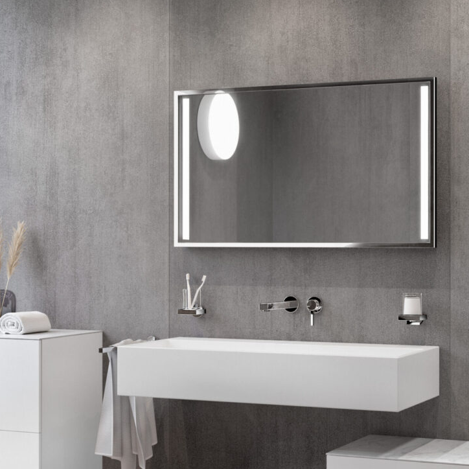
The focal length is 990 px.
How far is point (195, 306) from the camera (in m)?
4.37
